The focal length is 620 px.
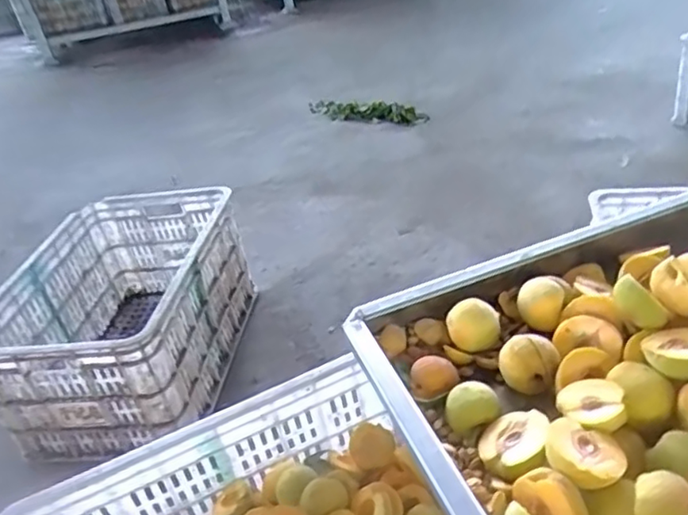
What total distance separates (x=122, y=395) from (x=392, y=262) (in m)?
0.793

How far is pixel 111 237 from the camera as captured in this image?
5.093 ft

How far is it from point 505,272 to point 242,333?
85.6cm

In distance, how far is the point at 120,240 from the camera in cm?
156.5

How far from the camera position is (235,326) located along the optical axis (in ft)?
4.694

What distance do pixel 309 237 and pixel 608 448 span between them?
4.386ft

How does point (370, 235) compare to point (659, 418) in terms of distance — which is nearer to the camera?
point (659, 418)

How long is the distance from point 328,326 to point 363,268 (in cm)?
21.9

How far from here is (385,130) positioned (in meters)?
2.360

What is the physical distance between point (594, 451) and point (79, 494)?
24.65 inches

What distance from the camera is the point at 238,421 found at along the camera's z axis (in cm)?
84.1

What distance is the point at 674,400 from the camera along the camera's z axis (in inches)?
20.36

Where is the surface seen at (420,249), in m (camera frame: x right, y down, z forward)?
(0.210, -0.023, 1.685)

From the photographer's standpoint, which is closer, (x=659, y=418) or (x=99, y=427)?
(x=659, y=418)

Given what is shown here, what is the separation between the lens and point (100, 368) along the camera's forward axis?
1051 millimetres

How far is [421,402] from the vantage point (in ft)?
1.944

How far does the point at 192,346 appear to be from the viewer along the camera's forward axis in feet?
3.951

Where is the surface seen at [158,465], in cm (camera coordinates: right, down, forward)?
(-23.9, 26.9, 81.1)

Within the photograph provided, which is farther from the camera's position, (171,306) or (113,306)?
(113,306)

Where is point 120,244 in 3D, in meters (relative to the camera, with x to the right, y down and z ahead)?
(-0.553, -0.033, 1.566)

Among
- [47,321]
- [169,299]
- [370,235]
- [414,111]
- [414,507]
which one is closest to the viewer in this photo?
[414,507]

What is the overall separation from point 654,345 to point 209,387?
3.033ft

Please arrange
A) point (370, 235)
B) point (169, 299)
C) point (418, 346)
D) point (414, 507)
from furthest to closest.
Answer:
point (370, 235) → point (169, 299) → point (414, 507) → point (418, 346)
